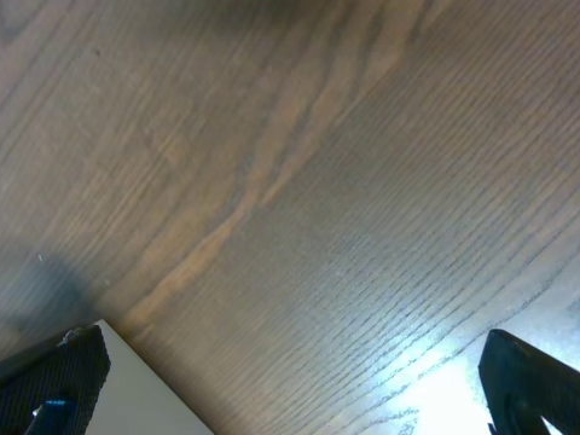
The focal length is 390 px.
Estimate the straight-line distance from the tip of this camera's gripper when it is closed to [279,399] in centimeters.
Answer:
23.4

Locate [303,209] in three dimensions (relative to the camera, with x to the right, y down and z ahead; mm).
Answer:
(10, -5, 274)

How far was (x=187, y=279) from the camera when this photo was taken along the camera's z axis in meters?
0.31

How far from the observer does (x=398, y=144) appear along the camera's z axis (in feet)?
0.82

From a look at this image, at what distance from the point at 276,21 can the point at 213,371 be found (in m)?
0.27

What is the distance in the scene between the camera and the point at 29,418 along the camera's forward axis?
0.07 meters

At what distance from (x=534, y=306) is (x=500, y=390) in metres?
0.19

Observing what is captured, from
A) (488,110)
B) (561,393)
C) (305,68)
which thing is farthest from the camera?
(305,68)

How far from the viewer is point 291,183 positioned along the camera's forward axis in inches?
10.75

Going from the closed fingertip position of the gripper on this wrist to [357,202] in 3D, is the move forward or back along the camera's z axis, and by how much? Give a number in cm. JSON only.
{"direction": "forward", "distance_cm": 16.8}

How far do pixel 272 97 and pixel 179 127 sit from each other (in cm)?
7.5

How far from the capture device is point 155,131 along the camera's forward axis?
0.968 ft

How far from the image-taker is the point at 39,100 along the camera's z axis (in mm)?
319

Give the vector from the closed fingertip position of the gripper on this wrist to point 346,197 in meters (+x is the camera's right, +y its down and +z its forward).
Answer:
(0.039, -0.048, 0.170)

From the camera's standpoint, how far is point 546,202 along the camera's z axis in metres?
0.23

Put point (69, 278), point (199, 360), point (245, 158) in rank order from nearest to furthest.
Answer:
point (245, 158) → point (199, 360) → point (69, 278)

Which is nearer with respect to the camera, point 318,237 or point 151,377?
point 318,237

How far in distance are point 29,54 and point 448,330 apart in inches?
15.10

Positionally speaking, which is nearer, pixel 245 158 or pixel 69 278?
pixel 245 158

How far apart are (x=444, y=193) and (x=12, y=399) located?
237 millimetres

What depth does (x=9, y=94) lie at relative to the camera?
32.6 centimetres

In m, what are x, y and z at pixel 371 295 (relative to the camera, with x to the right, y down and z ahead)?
(0.056, 0.054, 0.271)

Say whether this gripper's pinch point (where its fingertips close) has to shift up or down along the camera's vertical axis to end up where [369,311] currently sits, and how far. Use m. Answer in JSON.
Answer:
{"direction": "down", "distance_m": 0.031}

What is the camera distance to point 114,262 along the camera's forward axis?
32.3 cm

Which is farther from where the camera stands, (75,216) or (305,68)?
(75,216)

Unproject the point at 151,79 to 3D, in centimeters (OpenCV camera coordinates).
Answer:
(-10.3, -10.3, 28.9)

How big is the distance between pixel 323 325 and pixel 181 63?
0.705ft
